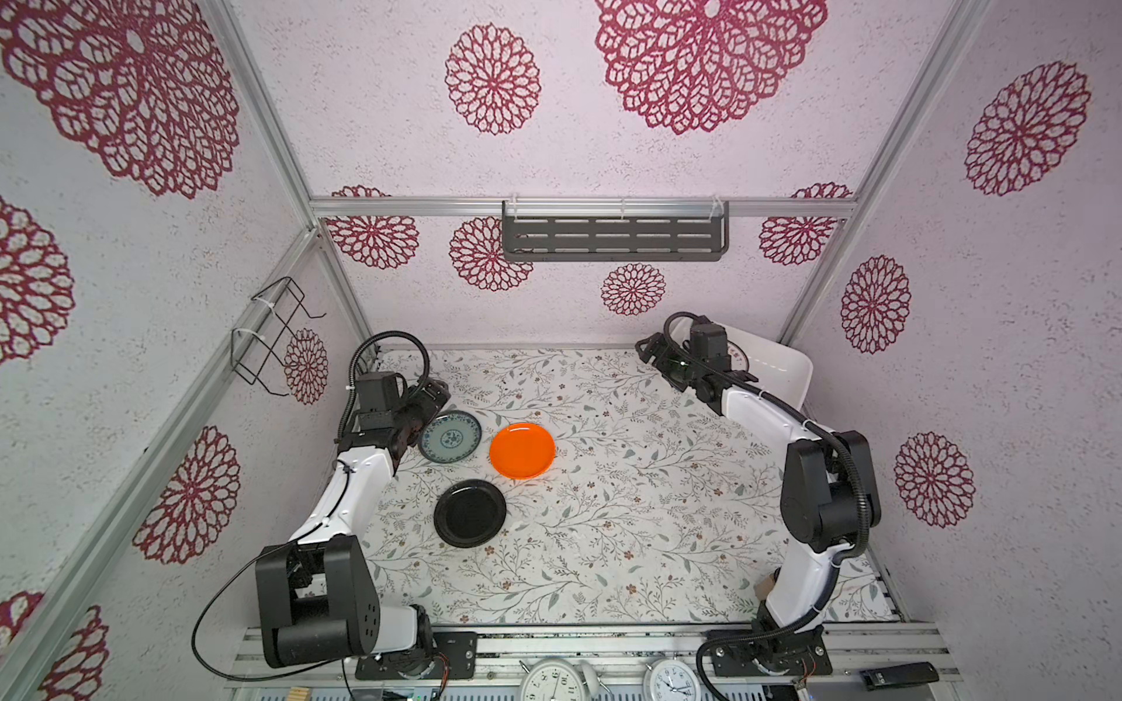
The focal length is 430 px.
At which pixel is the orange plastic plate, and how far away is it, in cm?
(520, 451), 102.9 cm
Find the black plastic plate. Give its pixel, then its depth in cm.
(470, 513), 90.6 cm
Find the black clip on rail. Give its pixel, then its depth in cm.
(910, 674), 70.5 cm
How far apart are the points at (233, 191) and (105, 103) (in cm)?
21.5
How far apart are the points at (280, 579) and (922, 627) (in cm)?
104.2
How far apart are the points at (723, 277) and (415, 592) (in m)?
1.020
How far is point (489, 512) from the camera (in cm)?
91.4
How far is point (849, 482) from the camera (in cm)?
54.7
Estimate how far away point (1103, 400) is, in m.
0.546
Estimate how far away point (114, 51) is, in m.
0.550
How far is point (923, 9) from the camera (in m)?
0.720
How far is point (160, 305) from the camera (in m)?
0.614
